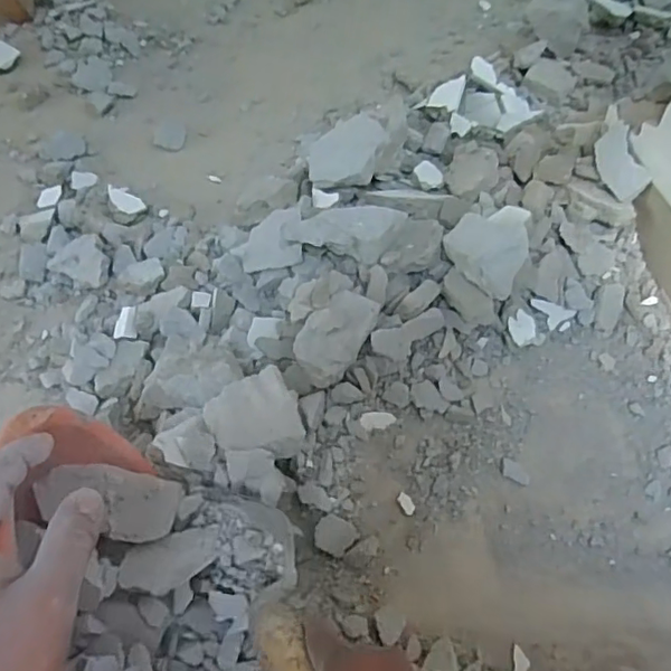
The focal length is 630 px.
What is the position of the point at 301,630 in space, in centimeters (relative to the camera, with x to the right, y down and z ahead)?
(-2.0, 17.7, 38.0)

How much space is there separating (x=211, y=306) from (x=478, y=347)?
27.3 cm

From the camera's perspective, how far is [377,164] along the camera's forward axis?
0.701 metres

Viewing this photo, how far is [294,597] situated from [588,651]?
231 millimetres

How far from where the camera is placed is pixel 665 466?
1.839 feet

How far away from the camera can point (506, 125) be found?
71.4 cm

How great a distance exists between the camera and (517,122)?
0.712 metres

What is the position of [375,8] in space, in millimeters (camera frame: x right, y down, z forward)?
(60, -492, 954)

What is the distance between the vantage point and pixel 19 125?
33.89 inches

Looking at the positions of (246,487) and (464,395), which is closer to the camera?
(246,487)

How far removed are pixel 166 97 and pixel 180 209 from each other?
0.220 m

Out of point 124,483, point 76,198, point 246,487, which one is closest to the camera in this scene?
point 124,483

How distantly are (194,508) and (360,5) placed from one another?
80.9 centimetres

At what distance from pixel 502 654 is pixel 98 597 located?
304mm

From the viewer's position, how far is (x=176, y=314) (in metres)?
0.652

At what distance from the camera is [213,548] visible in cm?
46.2

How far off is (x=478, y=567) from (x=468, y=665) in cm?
7.5

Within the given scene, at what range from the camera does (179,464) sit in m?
0.514

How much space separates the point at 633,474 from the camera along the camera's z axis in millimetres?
560

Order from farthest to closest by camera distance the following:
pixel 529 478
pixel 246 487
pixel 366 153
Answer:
1. pixel 366 153
2. pixel 529 478
3. pixel 246 487

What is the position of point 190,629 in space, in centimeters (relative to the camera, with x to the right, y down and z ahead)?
(-10.8, 21.9, 47.3)

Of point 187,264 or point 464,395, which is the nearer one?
point 464,395
